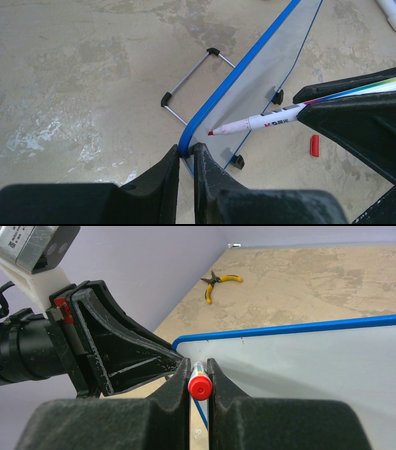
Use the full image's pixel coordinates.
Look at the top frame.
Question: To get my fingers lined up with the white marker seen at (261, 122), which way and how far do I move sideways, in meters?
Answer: 0.047 m to the right

